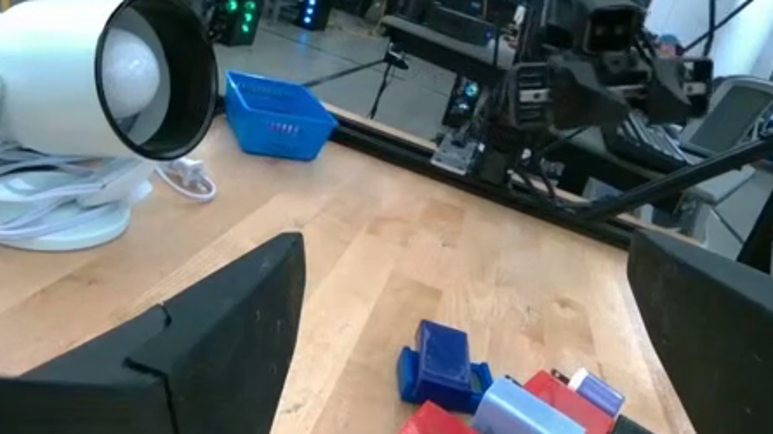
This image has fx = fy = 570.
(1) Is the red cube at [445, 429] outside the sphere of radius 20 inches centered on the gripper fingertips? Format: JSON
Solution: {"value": false}
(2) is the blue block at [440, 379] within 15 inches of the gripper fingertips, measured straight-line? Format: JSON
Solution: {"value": true}
